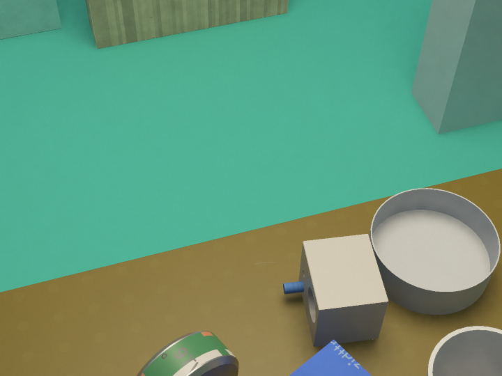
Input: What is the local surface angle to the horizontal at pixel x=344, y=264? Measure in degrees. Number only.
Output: 0
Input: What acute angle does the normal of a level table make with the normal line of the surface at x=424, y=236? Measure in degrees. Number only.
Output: 0
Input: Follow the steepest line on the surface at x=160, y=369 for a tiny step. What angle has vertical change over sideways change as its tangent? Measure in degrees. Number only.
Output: 22
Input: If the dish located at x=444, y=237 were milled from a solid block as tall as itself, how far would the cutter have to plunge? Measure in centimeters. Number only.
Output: 3.0
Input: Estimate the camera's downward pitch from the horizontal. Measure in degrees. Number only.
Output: 50
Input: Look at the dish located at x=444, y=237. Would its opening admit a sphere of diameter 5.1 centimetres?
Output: Yep.
